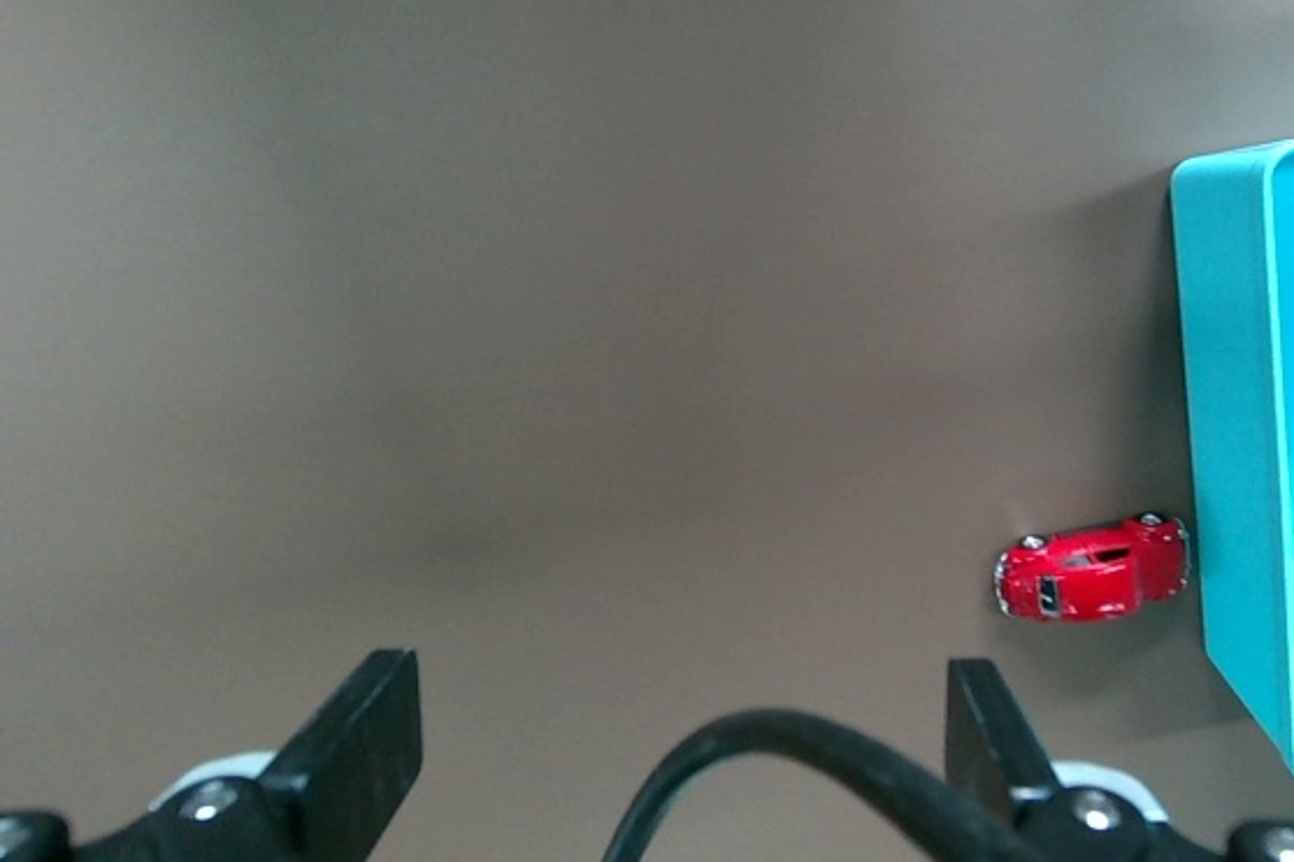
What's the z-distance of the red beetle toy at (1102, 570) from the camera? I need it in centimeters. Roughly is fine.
39
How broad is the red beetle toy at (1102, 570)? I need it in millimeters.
38
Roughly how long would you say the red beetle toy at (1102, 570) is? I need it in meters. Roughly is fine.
0.09
